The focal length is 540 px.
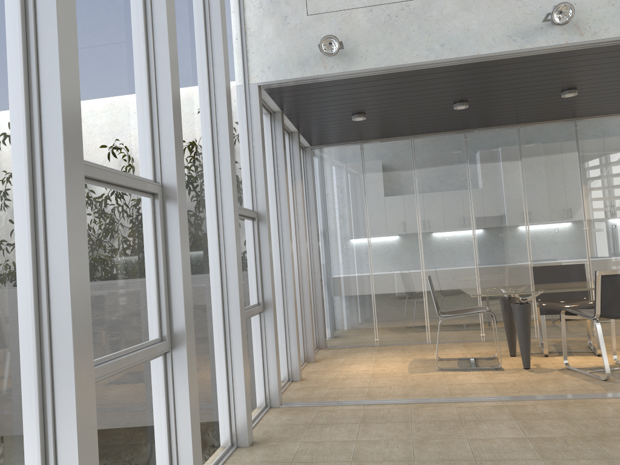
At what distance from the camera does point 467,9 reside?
4.26m

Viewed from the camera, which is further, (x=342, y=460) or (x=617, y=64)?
(x=617, y=64)

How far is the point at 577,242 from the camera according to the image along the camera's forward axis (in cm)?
663

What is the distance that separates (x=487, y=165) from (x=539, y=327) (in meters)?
2.10

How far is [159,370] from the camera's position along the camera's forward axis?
2.57 meters

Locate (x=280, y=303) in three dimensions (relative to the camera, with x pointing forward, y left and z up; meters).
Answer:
(5.23, 0.29, -0.69)

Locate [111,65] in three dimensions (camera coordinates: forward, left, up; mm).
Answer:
(2351, 868, 733)

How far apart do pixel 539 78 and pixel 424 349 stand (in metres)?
3.34

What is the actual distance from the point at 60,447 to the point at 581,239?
6.44 m

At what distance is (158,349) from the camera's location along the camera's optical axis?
2.50m

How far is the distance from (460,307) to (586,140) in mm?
2591

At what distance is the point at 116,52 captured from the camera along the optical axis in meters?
2.40

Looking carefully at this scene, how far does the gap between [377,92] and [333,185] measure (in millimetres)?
2283

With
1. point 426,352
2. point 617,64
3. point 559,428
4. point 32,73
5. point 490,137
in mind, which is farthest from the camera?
point 490,137

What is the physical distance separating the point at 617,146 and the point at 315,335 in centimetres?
445

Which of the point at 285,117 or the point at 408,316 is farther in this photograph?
the point at 408,316

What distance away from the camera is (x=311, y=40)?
176 inches

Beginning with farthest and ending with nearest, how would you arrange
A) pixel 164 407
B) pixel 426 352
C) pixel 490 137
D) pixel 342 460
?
1. pixel 490 137
2. pixel 426 352
3. pixel 342 460
4. pixel 164 407

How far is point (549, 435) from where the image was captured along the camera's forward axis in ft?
10.9

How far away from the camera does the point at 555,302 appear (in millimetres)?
6057

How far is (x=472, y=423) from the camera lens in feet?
11.9

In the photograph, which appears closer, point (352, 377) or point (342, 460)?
point (342, 460)

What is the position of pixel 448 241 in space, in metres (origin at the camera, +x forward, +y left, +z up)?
(6.90, -1.78, -0.11)
